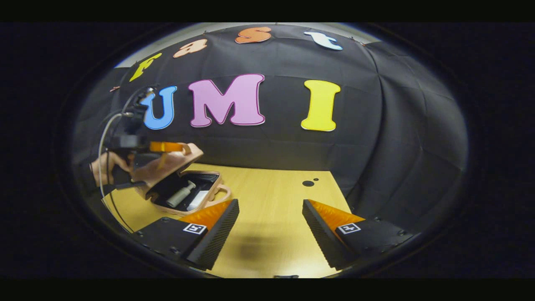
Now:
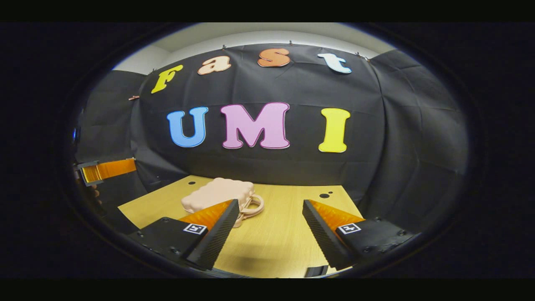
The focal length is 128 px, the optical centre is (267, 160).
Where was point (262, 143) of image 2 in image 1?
[233, 119]
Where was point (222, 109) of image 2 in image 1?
[190, 86]
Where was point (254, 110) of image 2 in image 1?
[223, 83]
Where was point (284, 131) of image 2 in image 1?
[257, 105]
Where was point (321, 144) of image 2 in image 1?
[304, 121]
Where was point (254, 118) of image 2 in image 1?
[223, 92]
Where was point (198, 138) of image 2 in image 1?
[167, 119]
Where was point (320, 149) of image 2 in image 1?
[303, 125]
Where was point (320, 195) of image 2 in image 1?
[303, 183]
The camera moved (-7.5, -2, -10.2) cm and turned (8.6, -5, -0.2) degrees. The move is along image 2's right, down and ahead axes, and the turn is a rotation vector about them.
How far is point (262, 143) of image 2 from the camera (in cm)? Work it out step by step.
In image 1: (233, 119)
Lens distortion: too large to triangulate
Estimated depth ≈ 62.0 cm
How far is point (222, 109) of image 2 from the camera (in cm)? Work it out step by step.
In image 1: (190, 86)
Lens distortion: too large to triangulate
Estimated depth ≈ 56.3 cm
